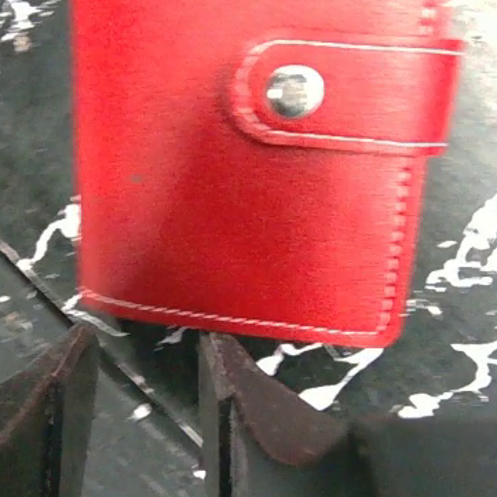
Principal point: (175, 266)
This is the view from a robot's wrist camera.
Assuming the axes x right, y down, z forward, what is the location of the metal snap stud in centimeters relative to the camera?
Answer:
(2.2, -3.3, 11.3)
